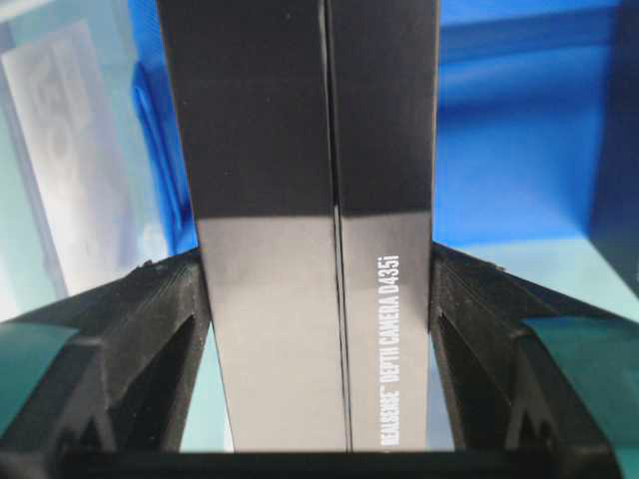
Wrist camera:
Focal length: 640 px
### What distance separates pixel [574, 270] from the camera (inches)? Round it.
Approx. 11 in

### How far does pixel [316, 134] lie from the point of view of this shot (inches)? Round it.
Approx. 5 in

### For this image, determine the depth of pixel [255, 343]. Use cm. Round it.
Approx. 16 cm

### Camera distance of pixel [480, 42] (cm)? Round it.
Approx. 26 cm

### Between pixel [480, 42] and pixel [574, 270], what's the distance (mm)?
Approx. 108 mm

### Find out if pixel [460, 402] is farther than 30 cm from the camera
No

